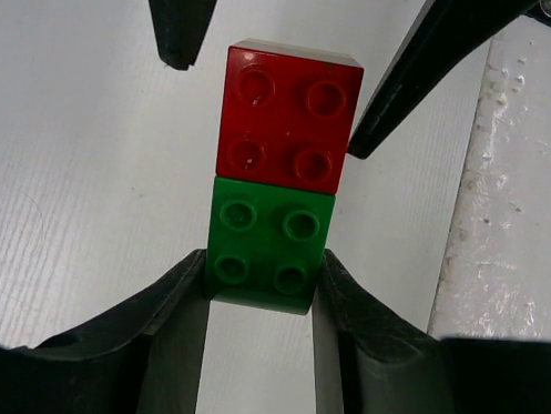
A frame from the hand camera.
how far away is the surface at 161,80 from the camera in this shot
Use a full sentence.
From the lens, the surface at 161,80 is about 0.318 m away.
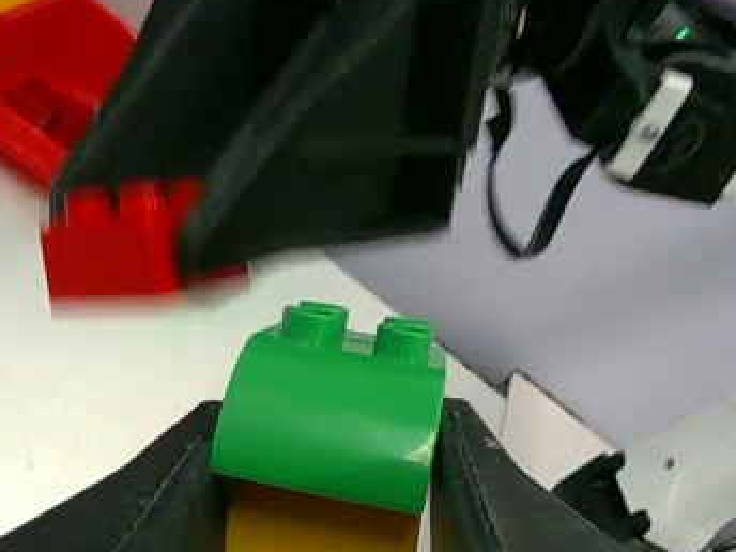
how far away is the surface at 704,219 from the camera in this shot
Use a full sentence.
From the lens, the surface at 704,219 is about 0.753 m away.
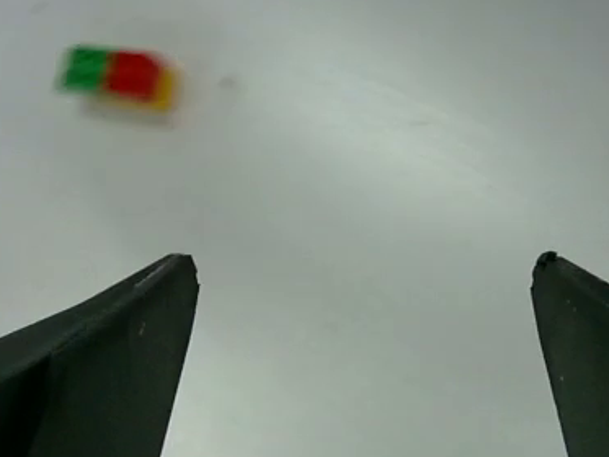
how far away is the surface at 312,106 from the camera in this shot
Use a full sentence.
From the lens, the surface at 312,106 is about 0.436 m away.
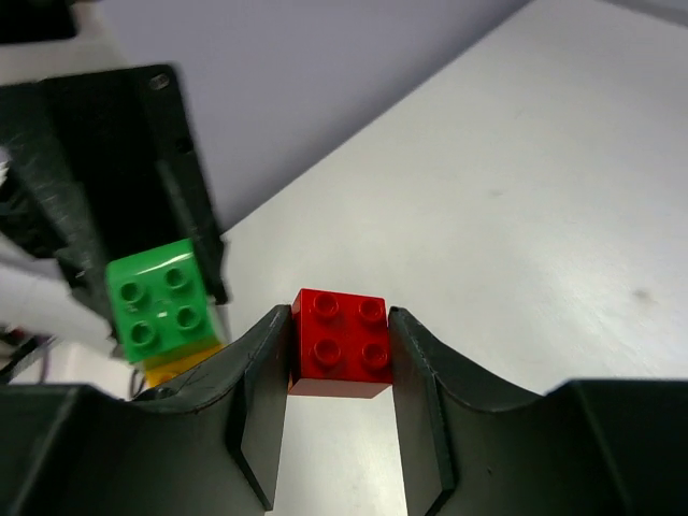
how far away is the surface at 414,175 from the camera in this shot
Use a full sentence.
From the lens, the surface at 414,175 is about 0.593 m away.
